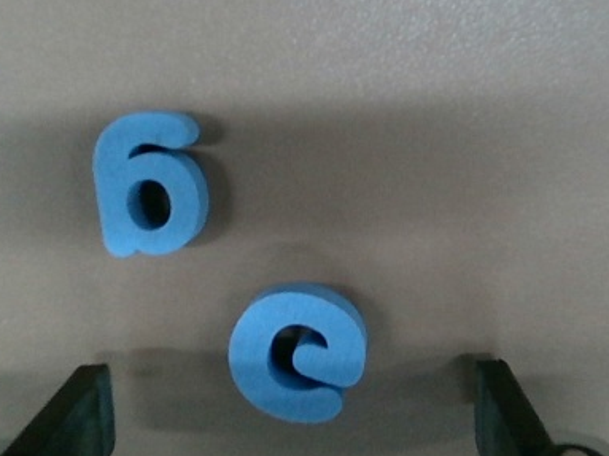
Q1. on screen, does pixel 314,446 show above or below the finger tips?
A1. Below

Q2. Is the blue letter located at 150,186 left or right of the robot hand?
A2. Left

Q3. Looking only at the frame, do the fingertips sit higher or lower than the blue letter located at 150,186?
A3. Lower

